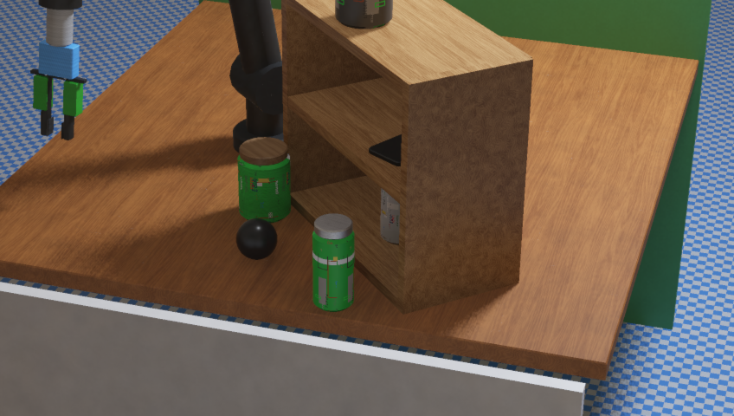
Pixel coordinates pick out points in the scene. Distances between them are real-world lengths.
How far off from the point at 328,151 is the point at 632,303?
3.655 feet

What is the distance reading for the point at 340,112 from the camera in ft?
8.290

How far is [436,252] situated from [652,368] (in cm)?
118.6

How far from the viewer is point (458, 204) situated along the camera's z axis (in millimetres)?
2323

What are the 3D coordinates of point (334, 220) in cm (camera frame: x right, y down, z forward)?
(-4.7, 1.8, 232.7)

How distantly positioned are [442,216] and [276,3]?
1.245 m

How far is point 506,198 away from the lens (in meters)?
2.361

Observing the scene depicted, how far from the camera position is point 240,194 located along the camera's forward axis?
8.526 ft

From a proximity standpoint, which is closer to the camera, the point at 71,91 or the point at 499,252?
the point at 499,252

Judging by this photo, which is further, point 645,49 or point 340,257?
point 645,49

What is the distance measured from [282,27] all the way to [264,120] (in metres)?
0.295

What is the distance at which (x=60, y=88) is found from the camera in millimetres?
4621

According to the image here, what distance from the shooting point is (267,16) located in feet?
8.878

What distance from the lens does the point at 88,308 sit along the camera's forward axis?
2057mm

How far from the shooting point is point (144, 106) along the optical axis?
299.9cm

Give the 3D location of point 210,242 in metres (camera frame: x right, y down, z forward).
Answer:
(-0.247, 0.054, 2.547)

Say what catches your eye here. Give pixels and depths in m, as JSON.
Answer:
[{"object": "jar", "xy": [333, 263], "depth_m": 2.321}]

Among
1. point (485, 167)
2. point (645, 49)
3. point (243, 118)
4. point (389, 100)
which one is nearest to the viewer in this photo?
point (485, 167)
